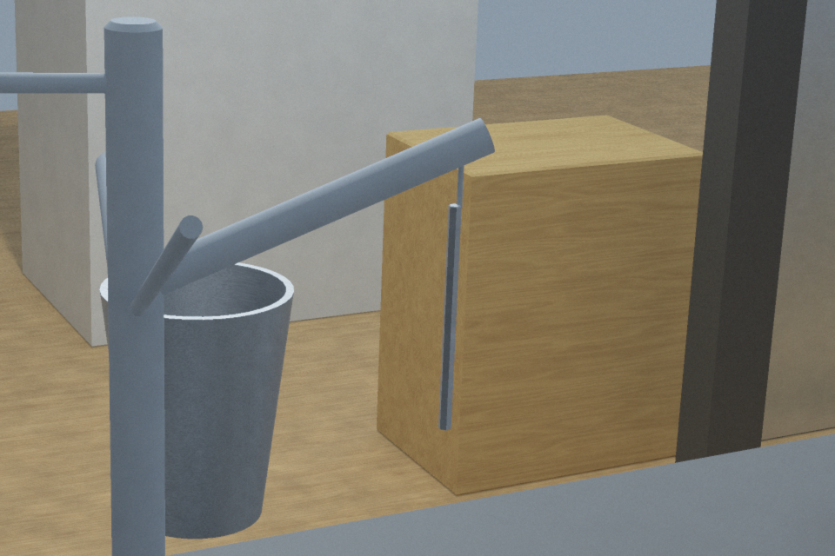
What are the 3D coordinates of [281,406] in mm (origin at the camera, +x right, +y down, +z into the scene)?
(-233, 220, 3073)

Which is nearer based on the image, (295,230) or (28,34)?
(295,230)

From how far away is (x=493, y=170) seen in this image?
8.581 ft

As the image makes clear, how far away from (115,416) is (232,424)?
0.433ft

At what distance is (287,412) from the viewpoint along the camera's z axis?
3.048 m

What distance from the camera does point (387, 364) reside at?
291.8cm

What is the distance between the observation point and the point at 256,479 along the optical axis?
28.09 inches

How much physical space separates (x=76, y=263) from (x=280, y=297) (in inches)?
105.61

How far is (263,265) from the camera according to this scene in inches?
134.66

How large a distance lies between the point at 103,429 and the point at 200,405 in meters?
2.311

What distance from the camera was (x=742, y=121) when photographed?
249.7cm

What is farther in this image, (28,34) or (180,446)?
(28,34)

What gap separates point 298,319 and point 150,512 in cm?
292.2

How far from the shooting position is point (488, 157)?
2.690m

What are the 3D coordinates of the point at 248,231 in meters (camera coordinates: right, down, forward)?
(-0.052, -0.014, 0.554)

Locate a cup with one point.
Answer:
[220,396]

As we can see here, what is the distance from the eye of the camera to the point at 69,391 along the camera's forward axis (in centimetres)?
310.0

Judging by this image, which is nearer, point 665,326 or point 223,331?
point 223,331
